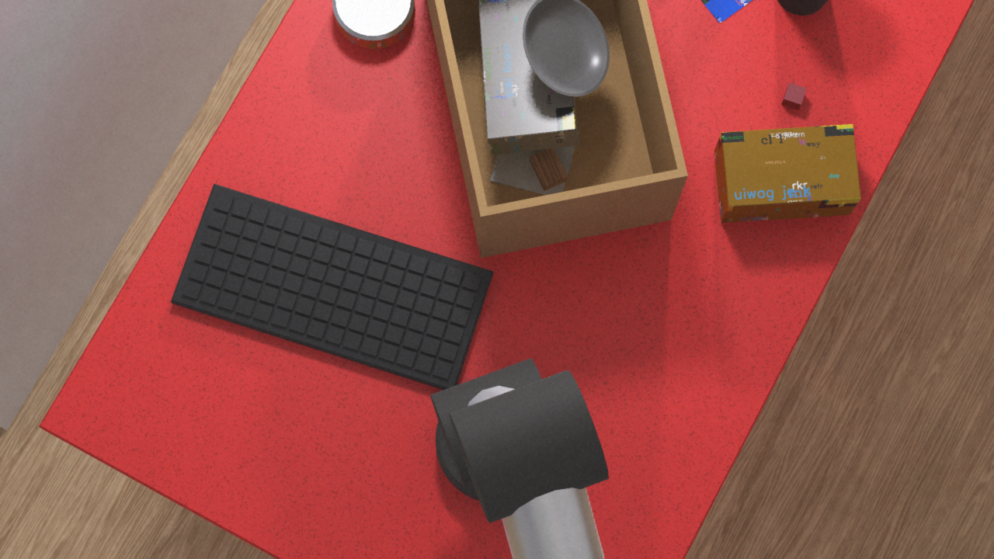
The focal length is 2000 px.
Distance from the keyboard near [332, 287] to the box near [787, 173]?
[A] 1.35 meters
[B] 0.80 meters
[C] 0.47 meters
C

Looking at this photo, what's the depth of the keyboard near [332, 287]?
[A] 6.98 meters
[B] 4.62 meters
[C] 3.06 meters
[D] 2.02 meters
D

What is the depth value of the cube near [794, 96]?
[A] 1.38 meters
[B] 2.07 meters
B

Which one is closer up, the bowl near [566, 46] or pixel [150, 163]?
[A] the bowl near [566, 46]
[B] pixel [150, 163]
A

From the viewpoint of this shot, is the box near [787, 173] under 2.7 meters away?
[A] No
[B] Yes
B

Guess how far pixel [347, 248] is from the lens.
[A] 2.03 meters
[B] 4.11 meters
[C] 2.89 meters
A

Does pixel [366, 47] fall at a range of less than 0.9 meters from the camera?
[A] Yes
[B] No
B

